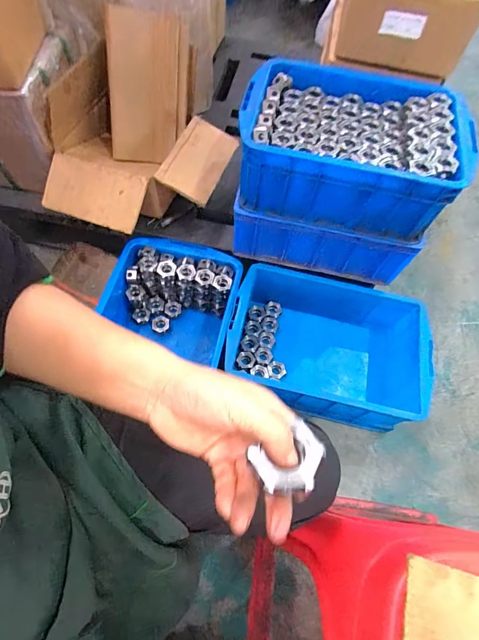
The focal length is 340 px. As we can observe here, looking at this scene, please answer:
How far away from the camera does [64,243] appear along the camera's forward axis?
3.336 feet

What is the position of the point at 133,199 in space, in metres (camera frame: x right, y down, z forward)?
(-0.250, -0.276, 0.816)

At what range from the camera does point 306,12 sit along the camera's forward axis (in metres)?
1.82

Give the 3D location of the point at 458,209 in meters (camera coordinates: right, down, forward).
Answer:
(0.768, -0.379, 1.264)

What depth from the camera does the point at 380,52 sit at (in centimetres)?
80.5

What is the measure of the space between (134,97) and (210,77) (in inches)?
12.31

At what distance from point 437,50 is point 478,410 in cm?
83.6

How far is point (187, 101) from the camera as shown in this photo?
990 millimetres

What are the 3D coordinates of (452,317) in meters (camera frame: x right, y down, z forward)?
(0.629, 0.001, 1.034)

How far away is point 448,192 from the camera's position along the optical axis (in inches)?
24.82

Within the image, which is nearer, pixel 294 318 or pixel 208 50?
pixel 294 318

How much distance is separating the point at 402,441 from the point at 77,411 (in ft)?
2.59

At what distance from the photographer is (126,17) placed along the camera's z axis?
0.82 meters

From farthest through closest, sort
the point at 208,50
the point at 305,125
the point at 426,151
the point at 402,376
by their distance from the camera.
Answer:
the point at 208,50
the point at 402,376
the point at 305,125
the point at 426,151

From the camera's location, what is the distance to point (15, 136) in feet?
2.68

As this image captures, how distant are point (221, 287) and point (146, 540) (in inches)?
23.49

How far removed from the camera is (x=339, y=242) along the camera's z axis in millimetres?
778

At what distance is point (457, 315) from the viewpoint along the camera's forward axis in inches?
40.96

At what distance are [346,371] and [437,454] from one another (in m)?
0.29

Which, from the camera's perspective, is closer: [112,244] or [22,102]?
[22,102]

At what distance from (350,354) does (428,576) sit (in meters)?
0.71

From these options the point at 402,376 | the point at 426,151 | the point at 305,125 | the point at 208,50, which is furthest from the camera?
the point at 208,50

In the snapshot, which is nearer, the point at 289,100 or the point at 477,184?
the point at 289,100
